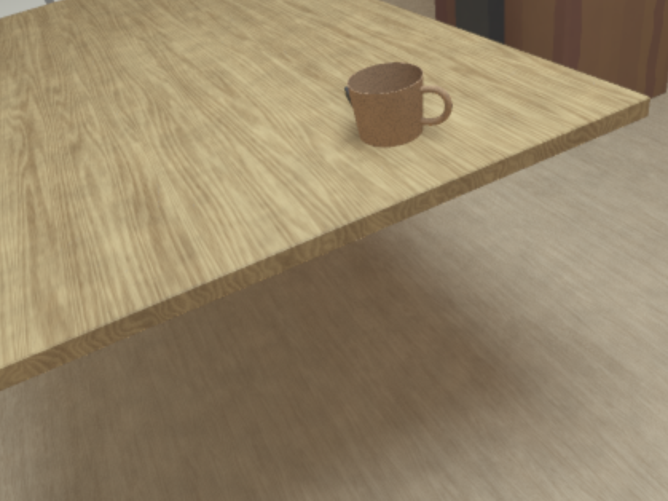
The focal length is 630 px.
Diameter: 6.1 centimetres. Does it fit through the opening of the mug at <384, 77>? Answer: Yes
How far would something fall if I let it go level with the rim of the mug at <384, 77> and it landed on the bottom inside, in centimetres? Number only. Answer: 7.8
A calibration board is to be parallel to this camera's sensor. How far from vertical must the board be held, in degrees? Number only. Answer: 38
